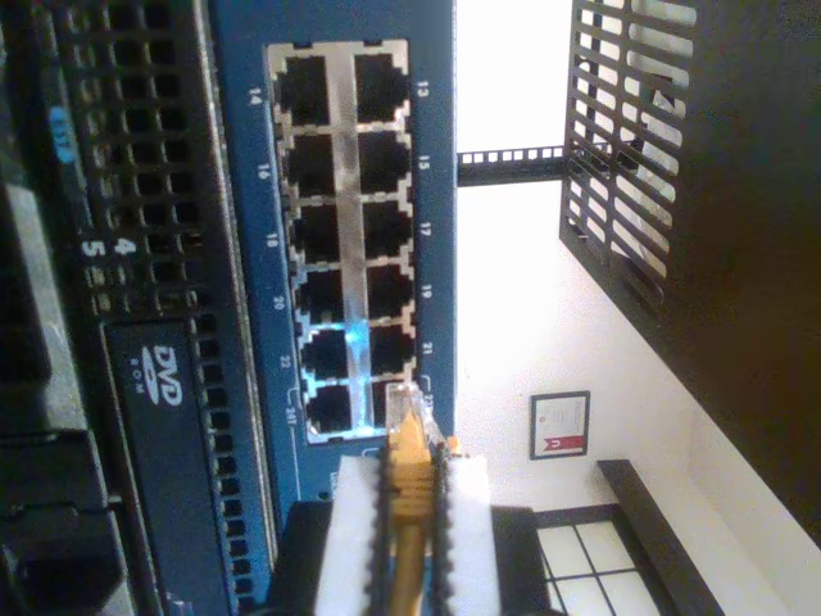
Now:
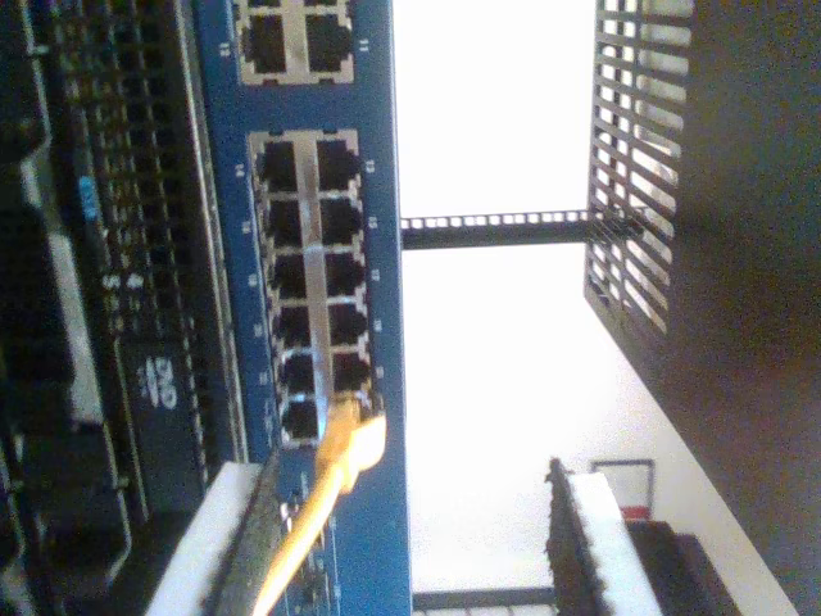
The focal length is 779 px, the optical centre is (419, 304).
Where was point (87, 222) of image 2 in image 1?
[61, 168]
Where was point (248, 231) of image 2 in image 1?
[266, 177]
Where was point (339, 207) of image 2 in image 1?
[382, 143]
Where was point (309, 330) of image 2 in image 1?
[342, 301]
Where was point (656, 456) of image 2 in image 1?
[592, 387]
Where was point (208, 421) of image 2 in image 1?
[221, 420]
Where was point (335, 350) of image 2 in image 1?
[373, 324]
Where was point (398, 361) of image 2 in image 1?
[449, 333]
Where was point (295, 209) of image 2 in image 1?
[327, 147]
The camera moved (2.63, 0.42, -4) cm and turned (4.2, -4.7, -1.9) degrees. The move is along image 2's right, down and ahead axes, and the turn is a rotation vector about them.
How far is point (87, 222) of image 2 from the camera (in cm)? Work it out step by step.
Match in image 1: (61, 168)
Lens distortion: small
Corrected for the turn = (61, 168) rotated by (-4.2, 4.7, 1.9) degrees = (142, 219)
Disparity in x = 142 - 87 = 55 px
Pixels from centre = 142 - 419 = -277 px
Depth = (focal length * move right - pixels from centre * move ahead) / disparity = (779 * 2.63 - (-277) * (-4)) / 55 = (2048.77 - 1108) / 55 = 940.77 / 55 = 17.1 cm
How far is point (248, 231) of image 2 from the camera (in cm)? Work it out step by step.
Match in image 1: (266, 177)
Lens distortion: small
Corrected for the turn = (266, 177) rotated by (-4.2, 4.7, 1.9) degrees = (336, 232)
Disparity in x = 336 - 248 = 88 px
Pixels from centre = 336 - 419 = -83 px
Depth = (focal length * move right - pixels from centre * move ahead) / disparity = (779 * 2.63 - (-83) * (-4)) / 88 = (2048.77 - 332) / 88 = 1716.77 / 88 = 19.5 cm
